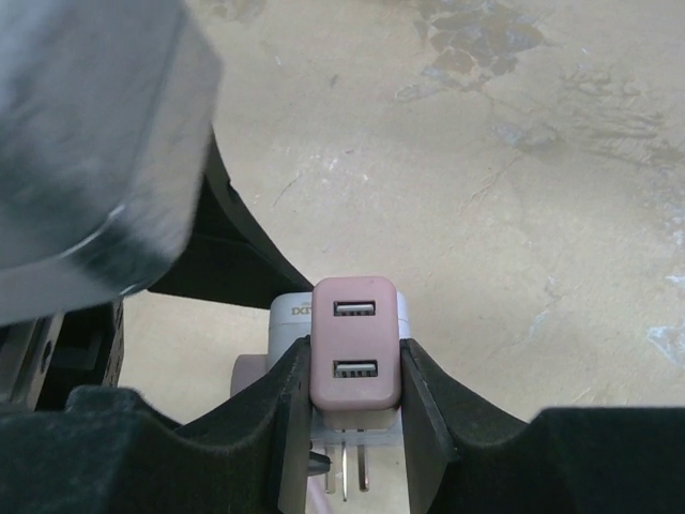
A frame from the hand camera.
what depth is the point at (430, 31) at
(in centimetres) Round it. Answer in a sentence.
From the lens, the point at (430, 31) is about 36 centimetres away.
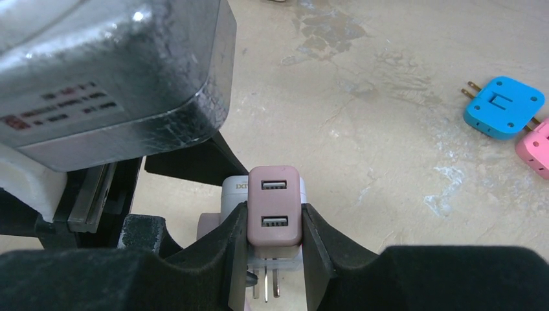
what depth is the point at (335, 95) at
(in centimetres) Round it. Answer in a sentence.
From the lens, the point at (335, 95) is about 34 centimetres away.
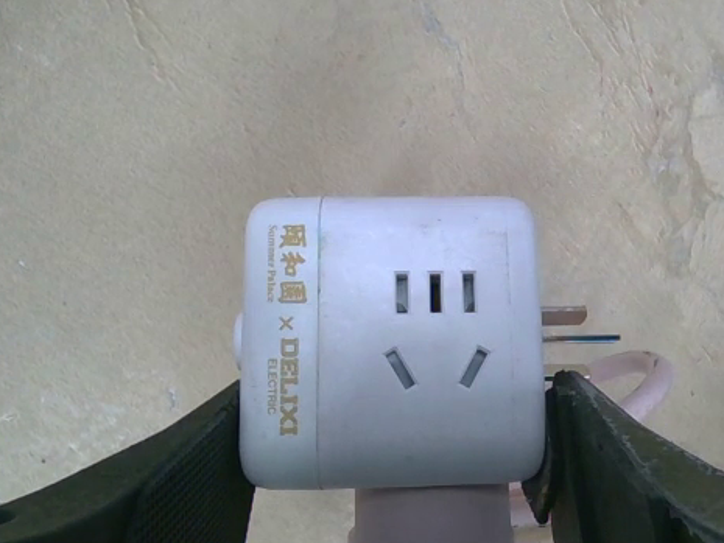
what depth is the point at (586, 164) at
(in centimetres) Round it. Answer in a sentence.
From the lens, the point at (586, 164) is about 24 centimetres away.
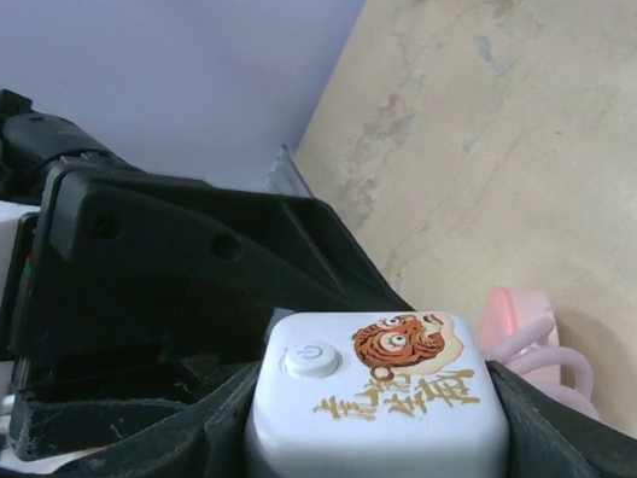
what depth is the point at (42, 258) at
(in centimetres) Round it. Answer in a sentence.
From the lens, the point at (42, 258) is about 16 centimetres away.
